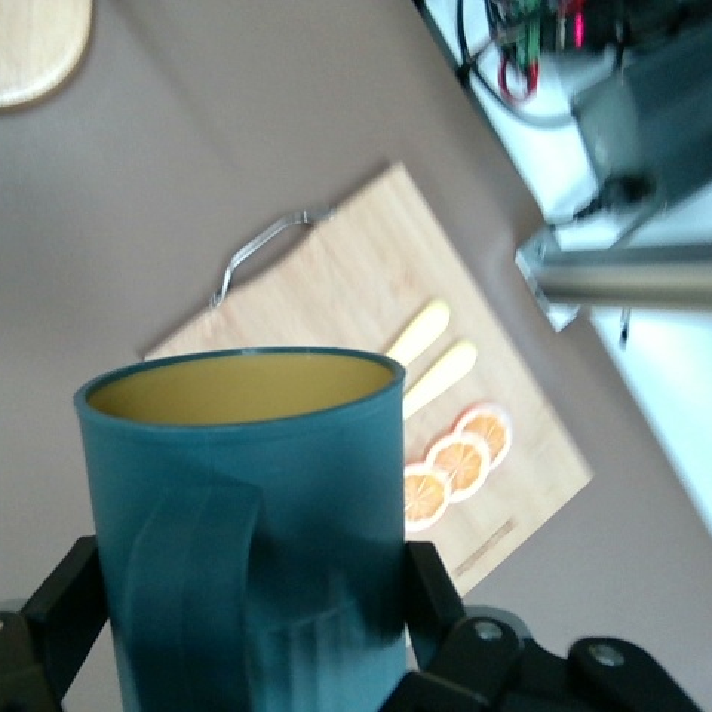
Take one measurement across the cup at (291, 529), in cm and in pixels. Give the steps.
Real size ≈ 6.9 cm
Endpoints: (97, 530), (403, 529)
Size in pixels = sqrt((403 - 97)^2 + (530 - 529)^2) = 306 px
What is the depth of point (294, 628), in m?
0.117
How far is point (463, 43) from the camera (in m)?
0.447
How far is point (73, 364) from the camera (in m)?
0.401
